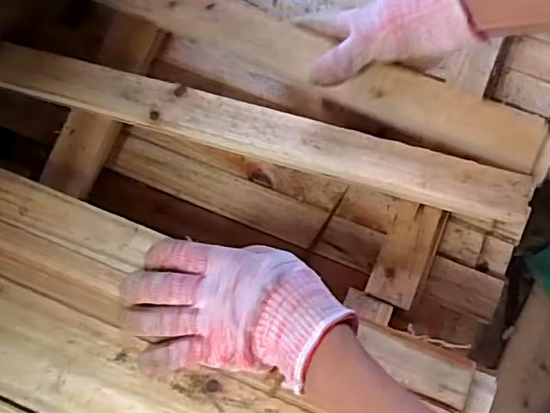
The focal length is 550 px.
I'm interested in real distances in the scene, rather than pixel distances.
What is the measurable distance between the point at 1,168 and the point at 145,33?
0.633ft

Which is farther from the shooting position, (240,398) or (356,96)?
(356,96)

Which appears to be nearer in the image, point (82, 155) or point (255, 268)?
point (255, 268)

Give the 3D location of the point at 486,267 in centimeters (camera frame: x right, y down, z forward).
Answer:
(20.4, 5.9, 51.5)

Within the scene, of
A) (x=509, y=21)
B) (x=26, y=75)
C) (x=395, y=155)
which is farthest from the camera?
(x=26, y=75)

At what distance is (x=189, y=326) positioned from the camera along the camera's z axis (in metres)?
0.434

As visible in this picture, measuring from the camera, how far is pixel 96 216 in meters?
0.487

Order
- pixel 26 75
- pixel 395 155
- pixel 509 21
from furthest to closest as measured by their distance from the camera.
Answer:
pixel 26 75 > pixel 395 155 > pixel 509 21

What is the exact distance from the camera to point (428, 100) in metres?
0.481

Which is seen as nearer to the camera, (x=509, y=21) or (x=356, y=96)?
(x=509, y=21)

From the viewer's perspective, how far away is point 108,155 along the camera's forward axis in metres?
0.551

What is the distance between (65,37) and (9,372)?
1.123ft

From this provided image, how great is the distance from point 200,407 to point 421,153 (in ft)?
0.908

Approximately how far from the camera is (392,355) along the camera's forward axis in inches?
17.12

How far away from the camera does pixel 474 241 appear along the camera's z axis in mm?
508

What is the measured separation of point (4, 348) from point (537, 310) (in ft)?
3.393

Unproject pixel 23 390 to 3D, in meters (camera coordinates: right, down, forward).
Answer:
(-0.198, 0.145, 0.453)

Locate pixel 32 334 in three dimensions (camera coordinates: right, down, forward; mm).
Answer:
(-196, 104, 465)

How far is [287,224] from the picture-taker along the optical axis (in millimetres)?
529

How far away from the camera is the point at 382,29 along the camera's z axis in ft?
1.460

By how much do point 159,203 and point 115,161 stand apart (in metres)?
0.063

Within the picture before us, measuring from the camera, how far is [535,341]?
1109 mm

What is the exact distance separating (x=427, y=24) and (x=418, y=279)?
0.215 metres
